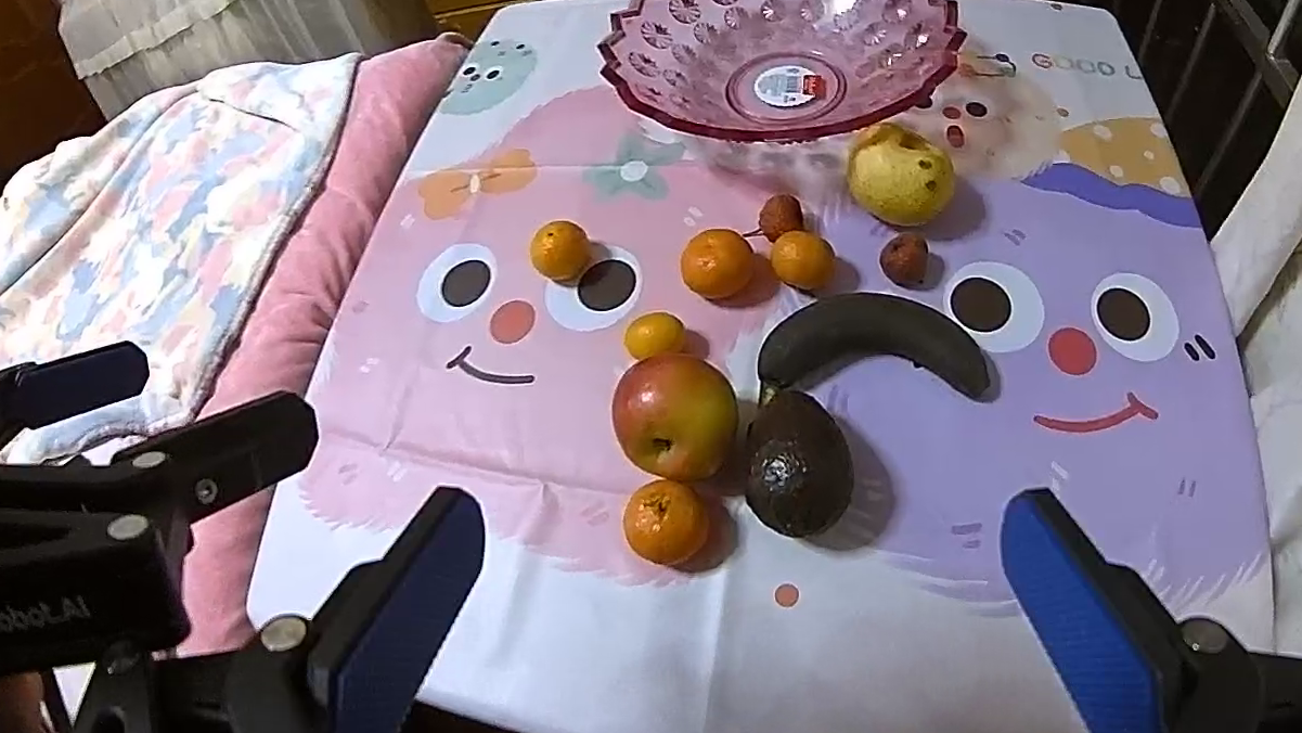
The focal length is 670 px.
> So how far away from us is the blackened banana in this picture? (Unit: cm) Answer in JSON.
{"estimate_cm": 37.9}
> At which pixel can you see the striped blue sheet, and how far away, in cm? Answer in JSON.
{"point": null, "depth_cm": null}
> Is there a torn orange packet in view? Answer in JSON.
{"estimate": false}
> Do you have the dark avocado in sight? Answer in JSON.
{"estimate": true}
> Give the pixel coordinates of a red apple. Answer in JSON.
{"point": [677, 416]}
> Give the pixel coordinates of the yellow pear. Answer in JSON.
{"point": [901, 175]}
